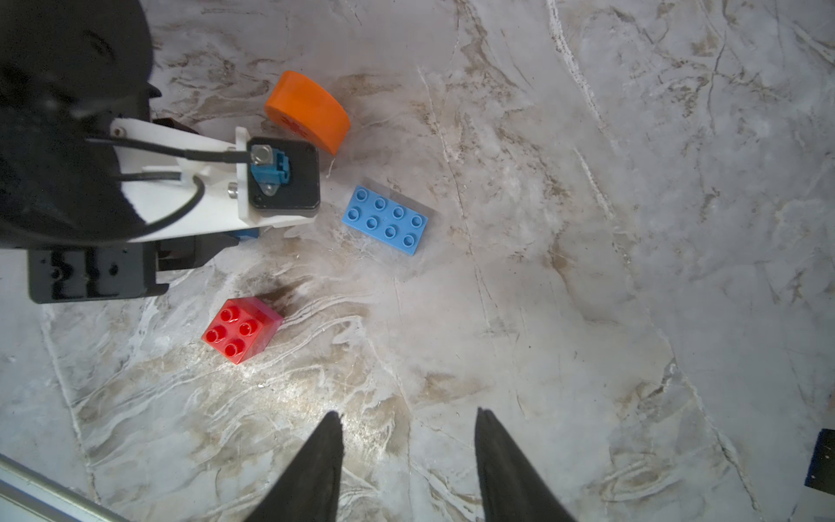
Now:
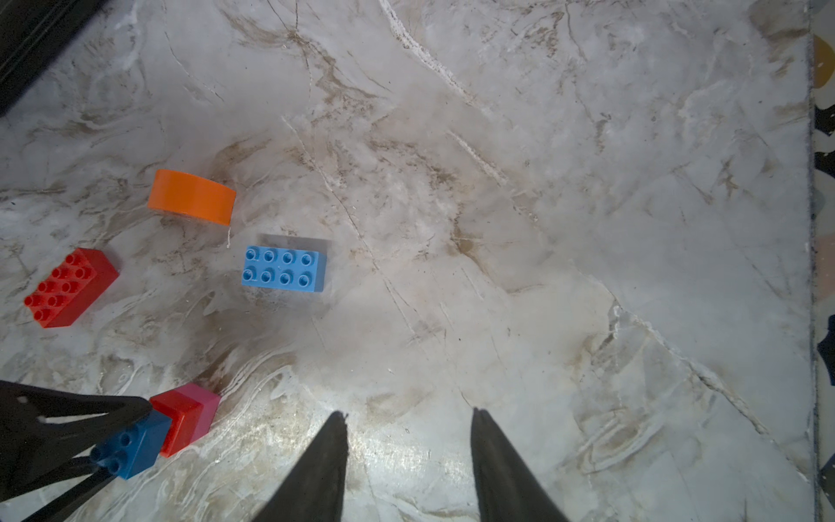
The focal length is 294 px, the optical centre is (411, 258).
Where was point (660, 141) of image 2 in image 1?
[753, 232]
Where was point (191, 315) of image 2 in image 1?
[270, 232]
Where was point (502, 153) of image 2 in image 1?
[617, 189]
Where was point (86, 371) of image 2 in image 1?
hidden
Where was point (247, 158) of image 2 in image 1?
[370, 95]
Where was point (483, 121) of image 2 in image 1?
[609, 152]
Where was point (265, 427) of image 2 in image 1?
[319, 368]
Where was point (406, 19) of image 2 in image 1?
[566, 23]
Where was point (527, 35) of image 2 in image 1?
[671, 88]
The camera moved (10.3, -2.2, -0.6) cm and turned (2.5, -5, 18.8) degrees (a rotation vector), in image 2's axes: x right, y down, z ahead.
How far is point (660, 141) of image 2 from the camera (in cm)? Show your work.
In image 1: (753, 232)
Lens distortion: small
Without the rotation = (753, 232) rotated by (-2.5, 5, -18.8) degrees = (787, 118)
Disparity in x = 787 − 660 = 127 px
Pixels from centre = 787 − 411 = 376 px
Depth = (focal length × move right − pixels from centre × move ahead) / disparity = (294 × 10.3 − 376 × (-0.6)) / 127 = (3028.2 − (-225.6)) / 127 = 3253.8 / 127 = 25.6 cm
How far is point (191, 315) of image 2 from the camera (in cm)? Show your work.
In image 1: (270, 232)
Lens distortion: small
Without the rotation = (270, 232) rotated by (-2.5, 5, -18.8) degrees = (301, 286)
Disparity in x = 301 − 191 = 110 px
Pixels from centre = 301 − 411 = -110 px
Depth = (focal length × move right − pixels from centre × move ahead) / disparity = (294 × 10.3 − (-110) × (-0.6)) / 110 = (3028.2 − 66) / 110 = 2962.2 / 110 = 26.9 cm
